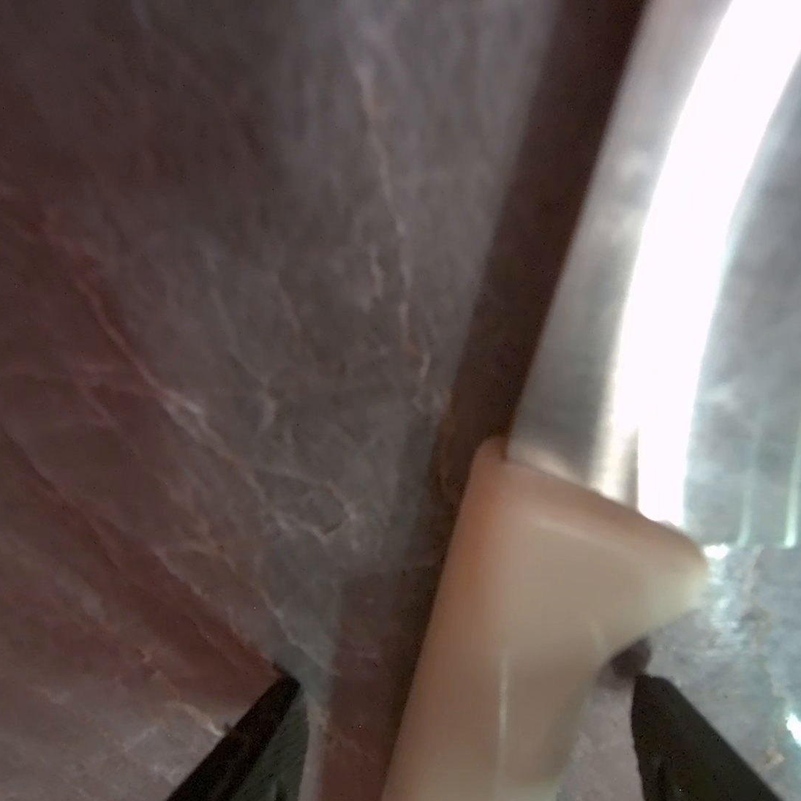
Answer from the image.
lateral/vertical alignment correction for the knife seen at (731, 367)
Tell me briefly.

Approximately 34 millimetres to the right and 67 millimetres up.

So how far away from us is the knife seen at (731, 367) in this picture? Tell me briefly.

Estimated at 63 millimetres.

